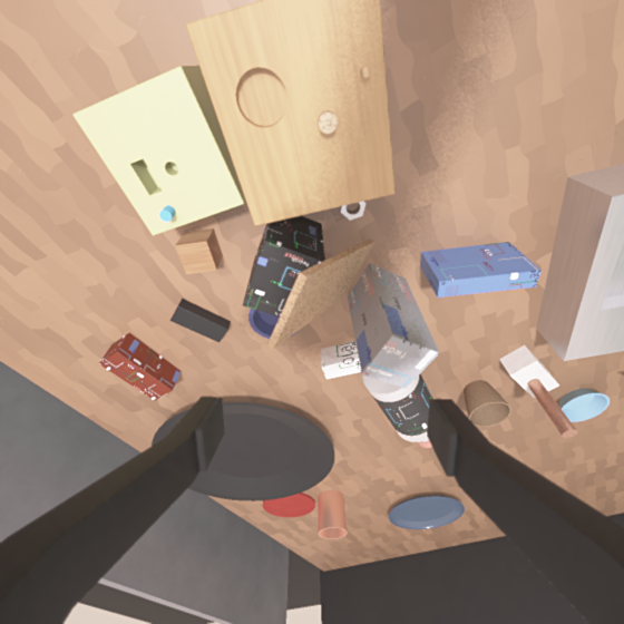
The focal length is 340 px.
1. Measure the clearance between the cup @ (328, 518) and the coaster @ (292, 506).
0.009 m.
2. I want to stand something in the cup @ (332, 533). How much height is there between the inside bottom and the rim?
0.053 m.
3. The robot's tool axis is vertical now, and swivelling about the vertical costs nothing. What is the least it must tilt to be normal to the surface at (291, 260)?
0 degrees.
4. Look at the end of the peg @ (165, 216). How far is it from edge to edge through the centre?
0.008 m.
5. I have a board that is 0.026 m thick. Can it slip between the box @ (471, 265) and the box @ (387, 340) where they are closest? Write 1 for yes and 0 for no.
0
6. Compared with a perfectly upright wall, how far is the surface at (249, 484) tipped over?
68 degrees.
